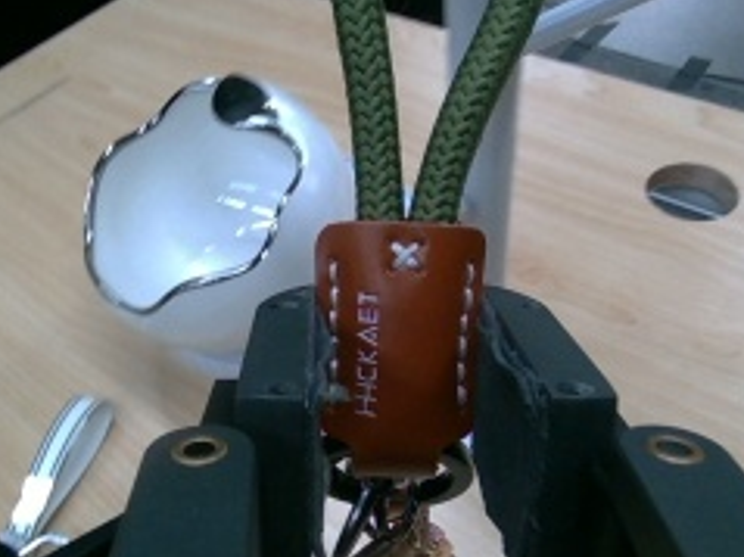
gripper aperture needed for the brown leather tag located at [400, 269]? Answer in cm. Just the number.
1.9

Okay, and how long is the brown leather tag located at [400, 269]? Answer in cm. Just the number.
3.5

